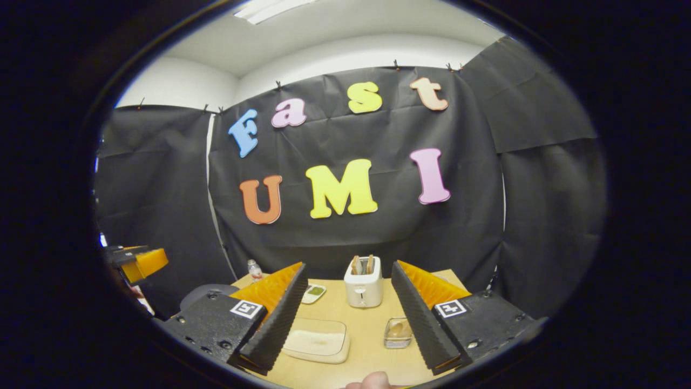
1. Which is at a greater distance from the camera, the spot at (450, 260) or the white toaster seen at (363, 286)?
spot at (450, 260)
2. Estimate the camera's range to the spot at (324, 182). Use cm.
91.4
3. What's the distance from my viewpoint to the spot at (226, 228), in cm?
97.1
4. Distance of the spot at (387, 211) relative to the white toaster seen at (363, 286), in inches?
17.5
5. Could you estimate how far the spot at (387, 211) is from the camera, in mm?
839
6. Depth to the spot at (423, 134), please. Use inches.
32.0
